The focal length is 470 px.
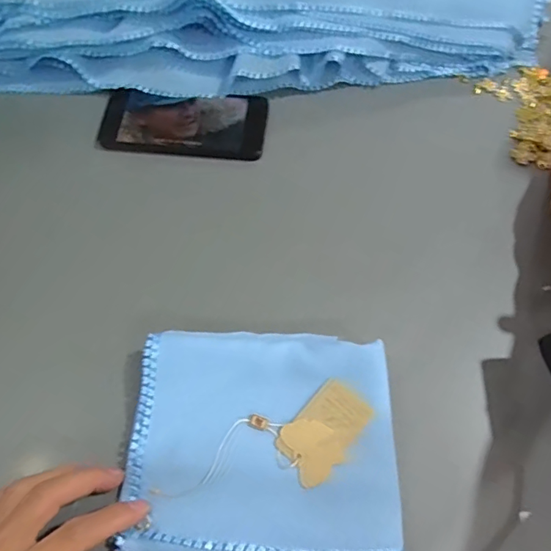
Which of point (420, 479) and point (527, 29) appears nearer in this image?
point (420, 479)

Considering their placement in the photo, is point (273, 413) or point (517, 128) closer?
point (273, 413)

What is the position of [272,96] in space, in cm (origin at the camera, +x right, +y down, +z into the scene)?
(-0.4, -18.9, 50.0)

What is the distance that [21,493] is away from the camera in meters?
0.312

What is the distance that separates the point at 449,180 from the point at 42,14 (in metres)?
0.430

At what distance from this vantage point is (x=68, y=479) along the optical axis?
1.038ft

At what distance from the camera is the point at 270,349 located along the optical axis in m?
0.360

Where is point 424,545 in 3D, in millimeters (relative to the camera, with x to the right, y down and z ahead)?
(105, 189, 332)

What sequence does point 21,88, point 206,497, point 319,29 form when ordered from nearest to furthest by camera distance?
point 206,497
point 319,29
point 21,88

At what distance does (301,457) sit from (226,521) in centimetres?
6.4

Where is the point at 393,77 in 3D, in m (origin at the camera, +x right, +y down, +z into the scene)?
(0.127, -0.214, 0.511)

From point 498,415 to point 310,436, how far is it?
153 millimetres

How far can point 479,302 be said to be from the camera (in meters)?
0.407

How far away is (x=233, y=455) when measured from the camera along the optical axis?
0.332 m

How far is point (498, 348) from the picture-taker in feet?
1.277

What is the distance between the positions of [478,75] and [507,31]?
5.0cm

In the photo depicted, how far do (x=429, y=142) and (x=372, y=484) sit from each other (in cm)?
34.2

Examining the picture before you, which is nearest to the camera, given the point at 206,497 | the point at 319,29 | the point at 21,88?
the point at 206,497

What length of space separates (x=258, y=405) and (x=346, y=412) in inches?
2.50

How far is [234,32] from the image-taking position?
46.9 centimetres

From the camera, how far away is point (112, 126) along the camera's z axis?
481 millimetres

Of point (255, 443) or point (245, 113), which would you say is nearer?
point (255, 443)

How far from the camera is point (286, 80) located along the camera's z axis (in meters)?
0.493
